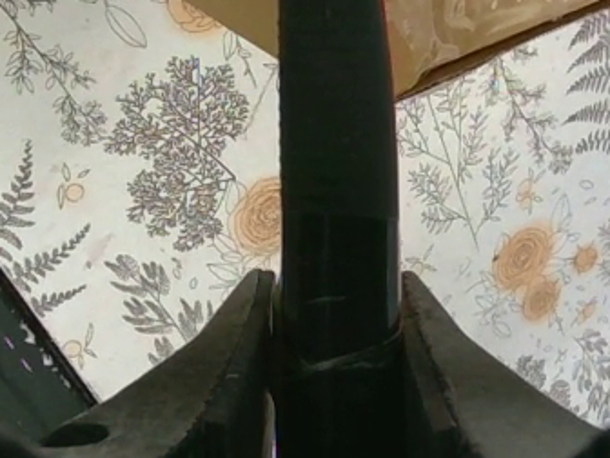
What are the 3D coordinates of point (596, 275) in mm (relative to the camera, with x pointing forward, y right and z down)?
(500, 188, 30)

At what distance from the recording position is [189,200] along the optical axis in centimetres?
33.7

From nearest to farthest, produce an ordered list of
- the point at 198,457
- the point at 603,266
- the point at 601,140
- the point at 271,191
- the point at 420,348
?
the point at 198,457, the point at 420,348, the point at 271,191, the point at 601,140, the point at 603,266

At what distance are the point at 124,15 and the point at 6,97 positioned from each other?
5.1 cm

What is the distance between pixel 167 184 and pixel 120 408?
0.250 m

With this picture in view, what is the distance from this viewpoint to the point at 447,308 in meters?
0.446

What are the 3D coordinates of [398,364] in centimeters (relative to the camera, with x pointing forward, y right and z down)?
(10.9, 1.3, 1.9)

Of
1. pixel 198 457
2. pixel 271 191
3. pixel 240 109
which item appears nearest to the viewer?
pixel 198 457

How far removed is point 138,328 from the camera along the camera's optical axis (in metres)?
0.354

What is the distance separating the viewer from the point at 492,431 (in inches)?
2.93

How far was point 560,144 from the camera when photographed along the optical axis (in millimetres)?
430

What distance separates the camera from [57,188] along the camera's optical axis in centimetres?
30.8

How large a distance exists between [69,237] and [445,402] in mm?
259

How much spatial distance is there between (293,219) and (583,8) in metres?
0.107

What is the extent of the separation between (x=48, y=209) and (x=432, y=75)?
0.194m

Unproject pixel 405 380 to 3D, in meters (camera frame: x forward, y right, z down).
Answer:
(0.105, 0.013, 0.020)

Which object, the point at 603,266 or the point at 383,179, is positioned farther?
the point at 603,266

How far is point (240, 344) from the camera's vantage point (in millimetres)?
105

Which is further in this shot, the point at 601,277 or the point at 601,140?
the point at 601,277

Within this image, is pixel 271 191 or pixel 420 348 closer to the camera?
pixel 420 348

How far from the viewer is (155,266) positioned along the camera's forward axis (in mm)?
344

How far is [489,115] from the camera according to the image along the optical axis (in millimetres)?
395

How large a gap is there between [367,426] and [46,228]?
0.235 meters
